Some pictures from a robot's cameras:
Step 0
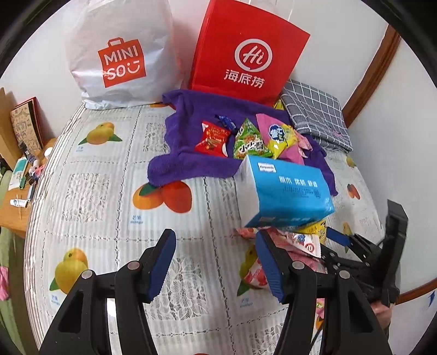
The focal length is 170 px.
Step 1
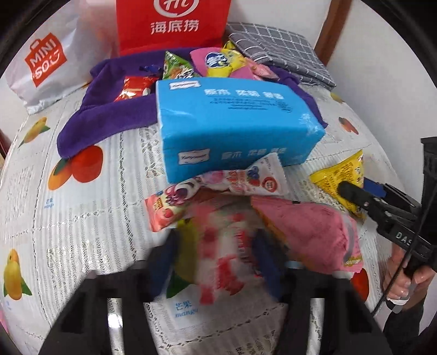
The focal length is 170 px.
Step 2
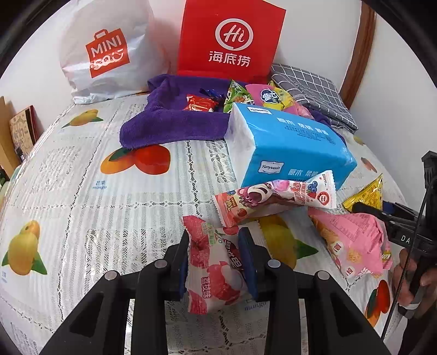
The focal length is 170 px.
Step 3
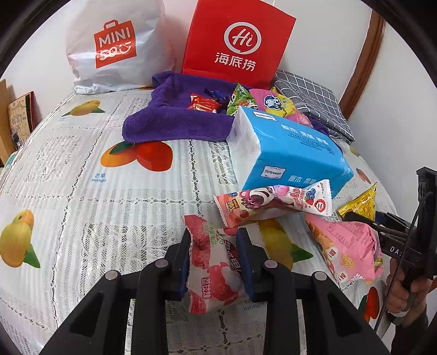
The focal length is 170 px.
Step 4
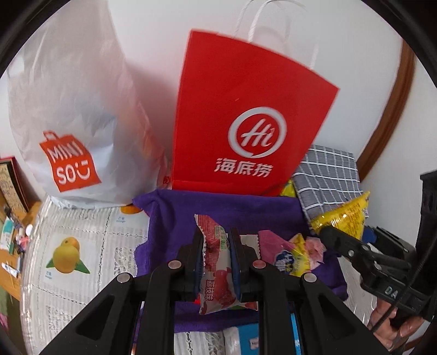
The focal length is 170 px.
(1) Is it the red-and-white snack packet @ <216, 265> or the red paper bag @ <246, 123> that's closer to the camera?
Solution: The red-and-white snack packet
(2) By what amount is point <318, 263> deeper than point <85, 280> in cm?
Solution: Approx. 9.6 centimetres
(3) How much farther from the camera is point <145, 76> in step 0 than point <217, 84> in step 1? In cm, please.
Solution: 11.8 centimetres
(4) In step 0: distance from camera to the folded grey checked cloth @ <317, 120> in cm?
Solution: Approx. 40.0 centimetres
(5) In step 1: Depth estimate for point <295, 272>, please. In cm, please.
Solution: Approx. 6.6 centimetres
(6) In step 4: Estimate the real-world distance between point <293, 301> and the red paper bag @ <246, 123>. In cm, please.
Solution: Approx. 20.0 centimetres
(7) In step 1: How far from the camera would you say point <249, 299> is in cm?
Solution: Approx. 10.5 centimetres
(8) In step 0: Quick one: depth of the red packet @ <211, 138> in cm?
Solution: Approx. 27.5 centimetres
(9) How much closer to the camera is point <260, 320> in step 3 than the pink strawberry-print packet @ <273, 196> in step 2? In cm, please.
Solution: 4.2 centimetres
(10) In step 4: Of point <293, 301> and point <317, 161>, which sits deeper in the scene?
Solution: Point <317, 161>
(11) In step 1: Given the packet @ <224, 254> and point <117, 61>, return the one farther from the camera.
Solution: Point <117, 61>
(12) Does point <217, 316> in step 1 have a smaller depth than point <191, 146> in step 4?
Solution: Yes
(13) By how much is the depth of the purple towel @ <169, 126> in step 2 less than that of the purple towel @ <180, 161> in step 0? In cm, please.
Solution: 3.7 centimetres
